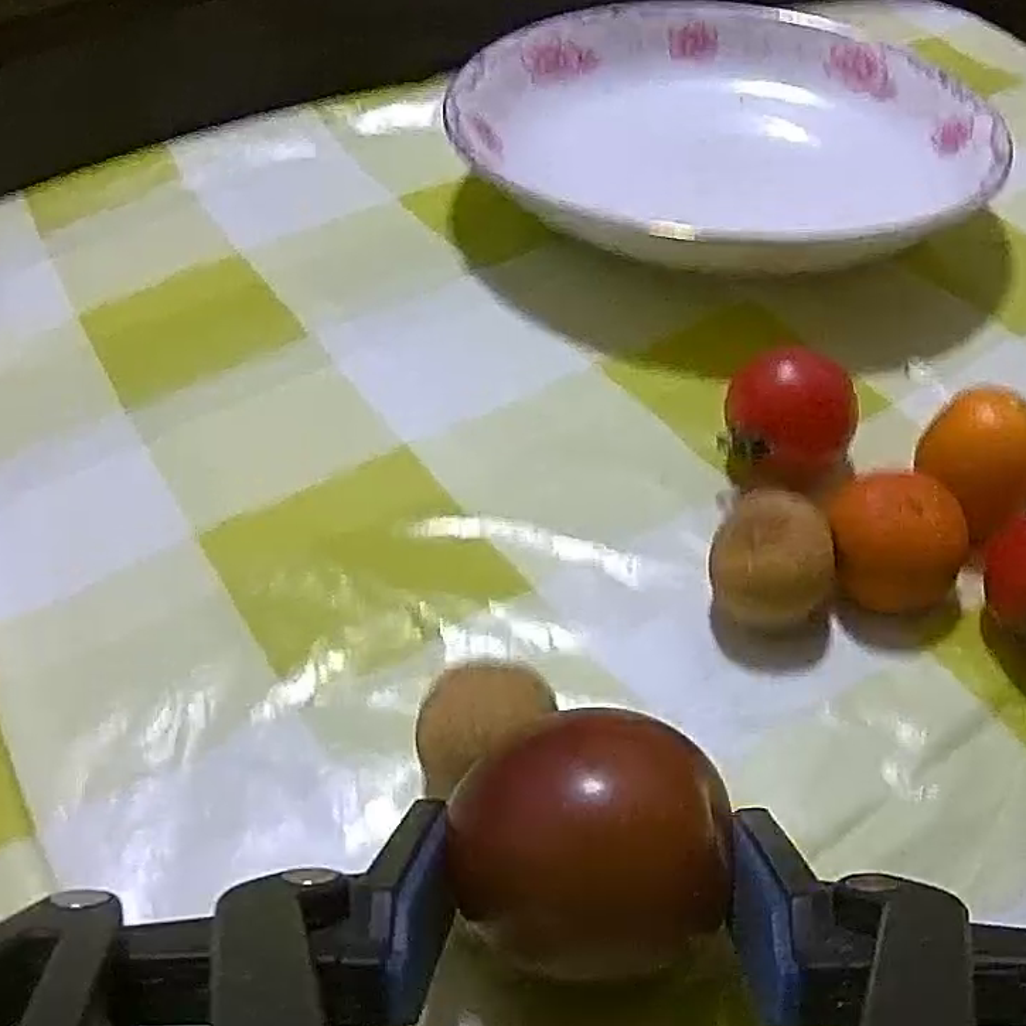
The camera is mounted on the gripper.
Using the brown longan at 770,568 as the anchor, say whether the dark red tomato at 590,844 is right or left of it in the image.

left

Is the brown longan at 770,568 too wide to be grasped by fingers that can open only to 1 cm?

yes

Which direction in the image, down or up, should the dark red tomato at 590,844 be moved toward the brown longan at 770,568?

up

The dark red tomato at 590,844 is staying where it is; to get the brown longan at 770,568 there, must it go farther from the camera or closer to it?

closer

